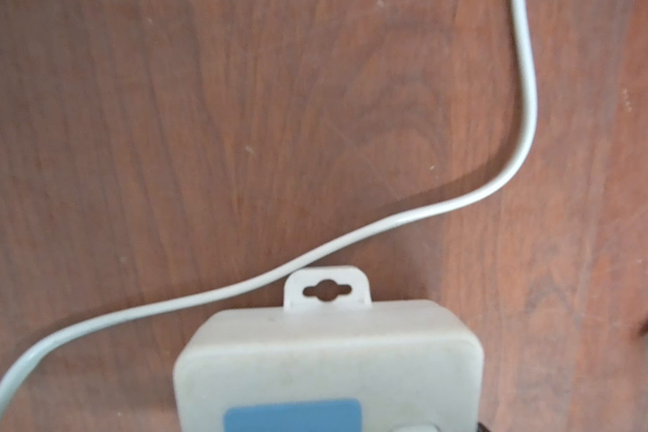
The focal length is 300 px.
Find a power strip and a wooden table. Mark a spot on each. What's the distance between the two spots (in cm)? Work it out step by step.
Power strip: pixel (328, 356), depth ~ 6.6 cm
Wooden table: pixel (148, 129), depth ~ 8.3 cm
Offset across the image ~ 7.4 cm
Depth offset = 8.3 - 6.6 = 1.7 cm
Distance = sqrt(offset across the image**2 + depth offset**2) = sqrt(7.4**2 + 1.7**2) = 7.6 cm
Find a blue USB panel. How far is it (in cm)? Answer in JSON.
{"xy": [292, 420], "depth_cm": 6.7}
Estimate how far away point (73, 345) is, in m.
0.093
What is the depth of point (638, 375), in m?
0.120
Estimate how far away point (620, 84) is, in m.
0.094
